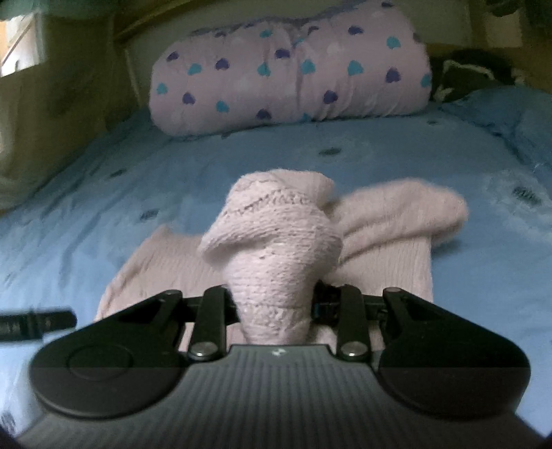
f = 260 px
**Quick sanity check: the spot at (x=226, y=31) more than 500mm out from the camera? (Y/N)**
Y

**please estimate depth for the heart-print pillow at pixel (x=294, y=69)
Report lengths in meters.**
about 0.620m

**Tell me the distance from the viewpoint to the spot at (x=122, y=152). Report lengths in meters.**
about 0.854m

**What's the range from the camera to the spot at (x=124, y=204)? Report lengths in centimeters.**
about 43.9cm

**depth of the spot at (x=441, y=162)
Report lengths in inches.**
about 14.5in

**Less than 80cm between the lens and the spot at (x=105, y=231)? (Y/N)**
Y

